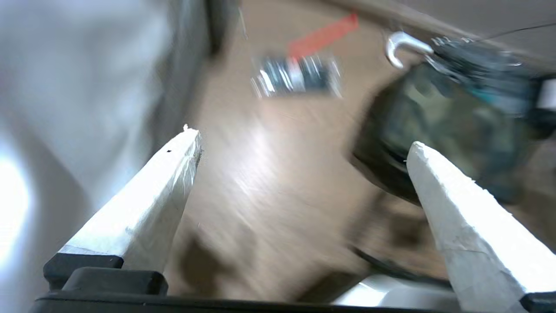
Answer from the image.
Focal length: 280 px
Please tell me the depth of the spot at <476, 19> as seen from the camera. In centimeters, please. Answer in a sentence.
The distance between the camera and the spot at <476, 19> comes out to 69.3 cm.
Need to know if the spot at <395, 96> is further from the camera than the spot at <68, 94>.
Yes
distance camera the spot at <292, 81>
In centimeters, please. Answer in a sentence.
The spot at <292, 81> has a depth from the camera of 70.4 cm.
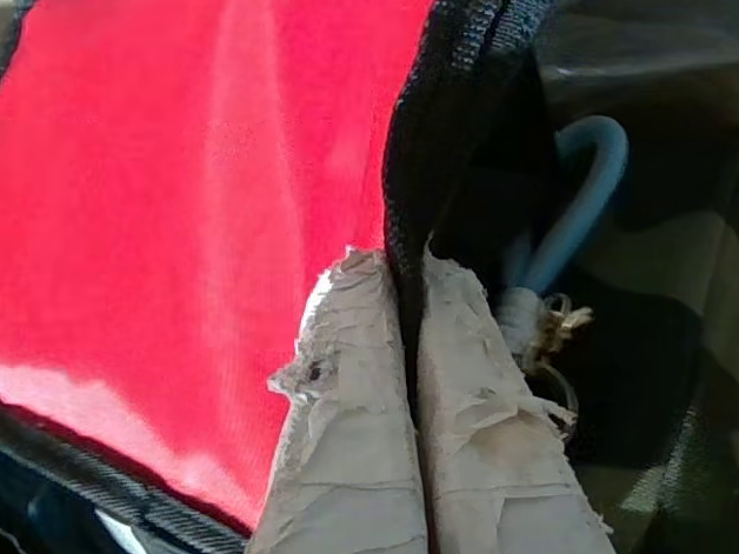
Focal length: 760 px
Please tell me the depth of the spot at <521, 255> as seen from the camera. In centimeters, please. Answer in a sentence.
The distance between the camera and the spot at <521, 255> comes out to 21.4 cm.
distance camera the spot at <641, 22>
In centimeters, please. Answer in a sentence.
The spot at <641, 22> has a depth from the camera of 26.9 cm.
